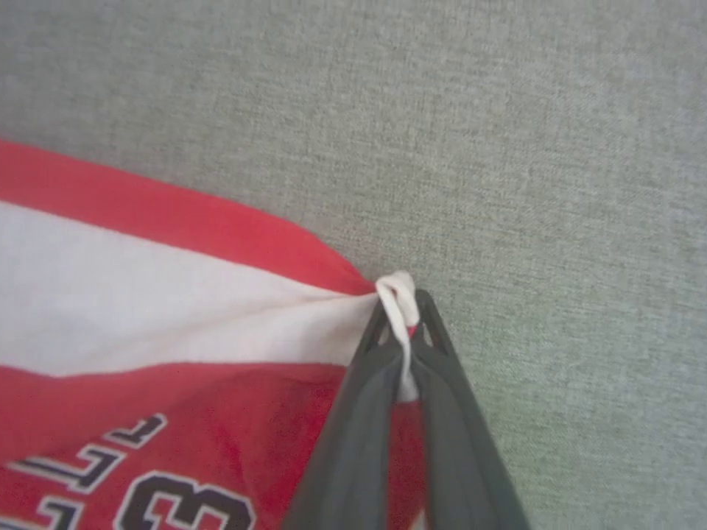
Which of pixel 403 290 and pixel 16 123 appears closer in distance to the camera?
pixel 403 290

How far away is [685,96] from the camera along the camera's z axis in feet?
0.329

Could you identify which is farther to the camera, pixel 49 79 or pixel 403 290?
pixel 49 79

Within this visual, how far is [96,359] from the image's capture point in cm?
10.0

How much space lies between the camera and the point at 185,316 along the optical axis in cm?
10.0

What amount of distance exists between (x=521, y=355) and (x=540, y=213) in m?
0.041

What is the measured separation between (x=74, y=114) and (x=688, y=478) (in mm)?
210

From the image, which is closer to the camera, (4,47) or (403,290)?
(403,290)

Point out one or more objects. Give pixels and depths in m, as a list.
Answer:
- leg hem (396, 290): 0.090 m

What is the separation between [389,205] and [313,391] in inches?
2.18

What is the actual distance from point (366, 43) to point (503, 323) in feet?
0.303

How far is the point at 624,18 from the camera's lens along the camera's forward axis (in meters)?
0.104

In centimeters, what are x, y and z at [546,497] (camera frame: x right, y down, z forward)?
(5.5, 6.6, 9.7)

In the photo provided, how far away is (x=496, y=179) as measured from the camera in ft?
0.336

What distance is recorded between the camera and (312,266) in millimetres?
100

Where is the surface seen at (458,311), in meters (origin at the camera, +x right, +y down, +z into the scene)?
(0.030, 0.013, 0.101)

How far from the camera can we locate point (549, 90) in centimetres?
10.3

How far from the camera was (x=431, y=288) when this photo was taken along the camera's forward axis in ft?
0.335
